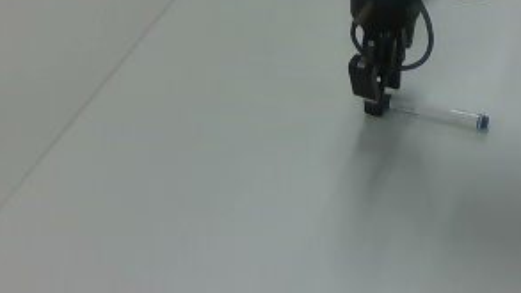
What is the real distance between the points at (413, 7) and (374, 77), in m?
0.08
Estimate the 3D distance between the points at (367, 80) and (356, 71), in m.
0.01
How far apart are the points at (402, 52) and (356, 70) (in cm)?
9.5
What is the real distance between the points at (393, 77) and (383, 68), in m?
0.07
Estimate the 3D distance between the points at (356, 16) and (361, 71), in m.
0.06
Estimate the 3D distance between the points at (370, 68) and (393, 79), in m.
0.12
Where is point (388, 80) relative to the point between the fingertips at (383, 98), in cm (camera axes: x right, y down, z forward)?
0.8, -2.1, 1.1
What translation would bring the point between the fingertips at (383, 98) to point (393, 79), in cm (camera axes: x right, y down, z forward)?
1.3, -2.2, 0.6
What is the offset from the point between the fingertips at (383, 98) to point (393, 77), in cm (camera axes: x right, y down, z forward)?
1.3, -2.4, 0.4
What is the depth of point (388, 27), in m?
1.11
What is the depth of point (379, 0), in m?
1.09
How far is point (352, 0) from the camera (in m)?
1.12
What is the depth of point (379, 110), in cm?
120.4
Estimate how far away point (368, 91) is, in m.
1.16
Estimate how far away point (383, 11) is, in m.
1.10
